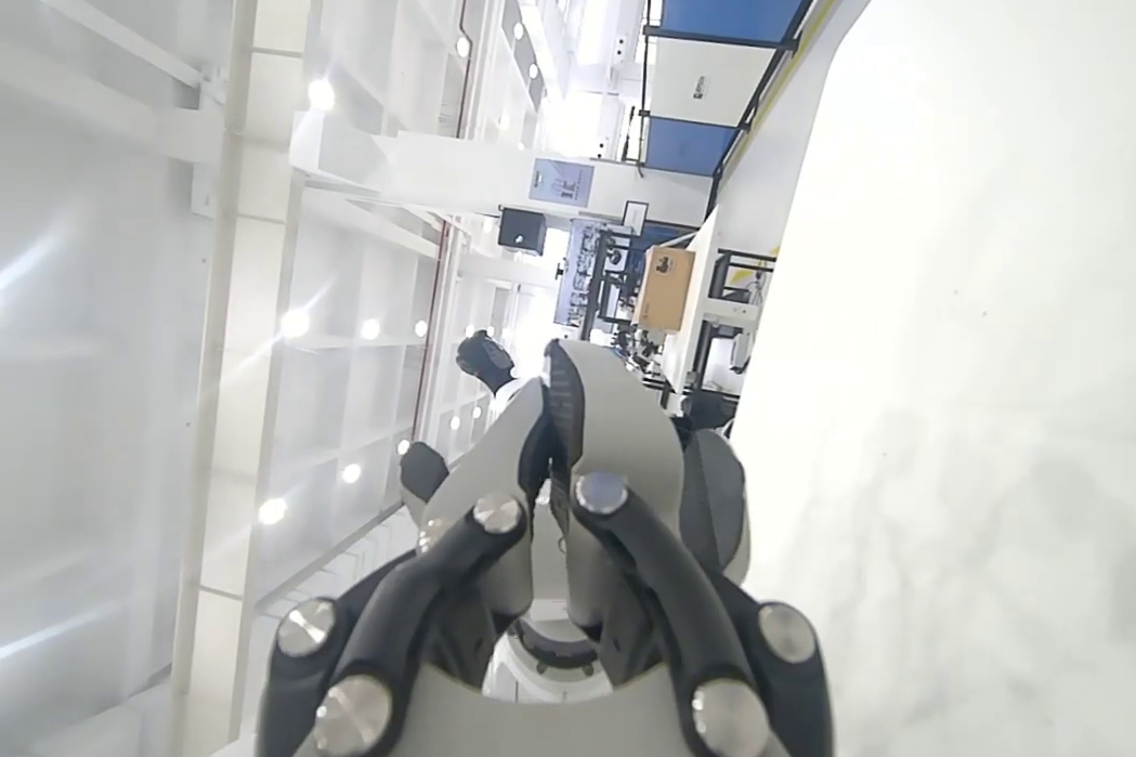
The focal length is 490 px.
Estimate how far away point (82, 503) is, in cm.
298.5
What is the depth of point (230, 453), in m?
3.466
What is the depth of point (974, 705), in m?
0.188
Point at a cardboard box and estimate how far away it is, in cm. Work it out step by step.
Position in the image: (661, 304)
Opposite edges: (655, 329), (672, 247)
Size in pixels = sqrt((672 - 655)^2 + (329 - 247)^2) = 84 px
True size: about 28.1 cm
Distance = focal length * true size / size in pixels = 490 * 28.1 / 84 = 163.9 cm
